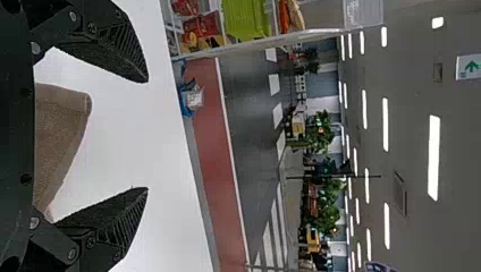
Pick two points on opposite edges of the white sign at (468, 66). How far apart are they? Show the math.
Real size ≈ 21.3 cm
Endpoints: (468, 56), (468, 78)
Size in pixels = 78 - 56 = 22 px
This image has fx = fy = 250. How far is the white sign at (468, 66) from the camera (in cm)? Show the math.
Depth = focal length * real size / size in pixels = 250 * 21.3 / 22 = 242.0 cm
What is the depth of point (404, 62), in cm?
444.8
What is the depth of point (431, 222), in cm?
382.4
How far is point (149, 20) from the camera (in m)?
0.426
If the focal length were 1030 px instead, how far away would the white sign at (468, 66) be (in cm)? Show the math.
Depth = focal length * real size / size in pixels = 1030 * 21.3 / 22 = 997.2 cm
